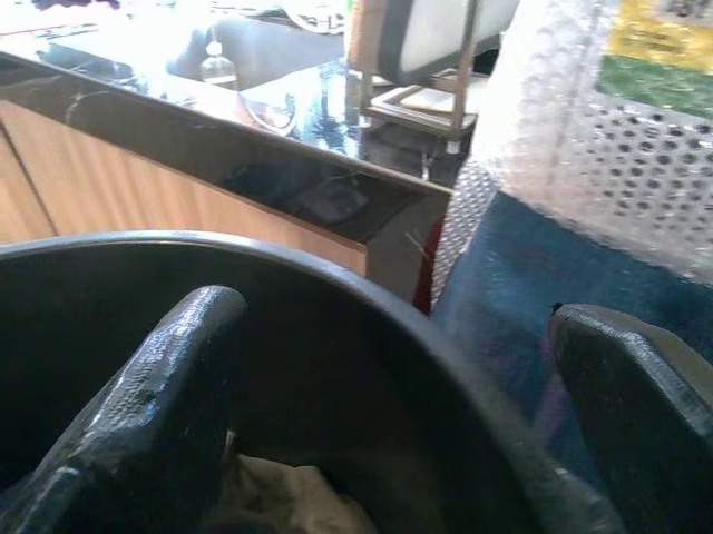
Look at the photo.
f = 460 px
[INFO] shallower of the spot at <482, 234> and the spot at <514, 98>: spot at <514, 98>
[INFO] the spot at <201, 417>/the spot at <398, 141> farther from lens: spot at <398, 141>
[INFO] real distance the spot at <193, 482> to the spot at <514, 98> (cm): 20
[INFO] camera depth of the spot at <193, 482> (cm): 7
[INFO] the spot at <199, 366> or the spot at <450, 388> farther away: spot at <450, 388>
